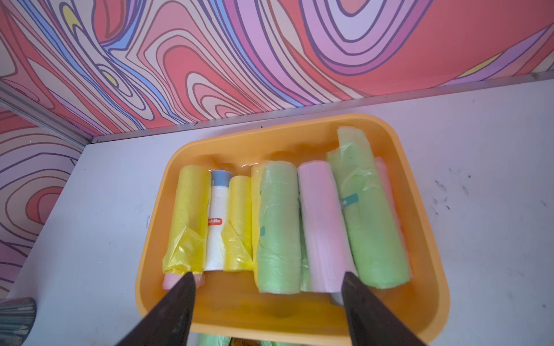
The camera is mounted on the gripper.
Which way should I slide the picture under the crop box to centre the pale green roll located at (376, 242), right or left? Left.
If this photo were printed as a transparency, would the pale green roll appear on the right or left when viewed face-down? Left.
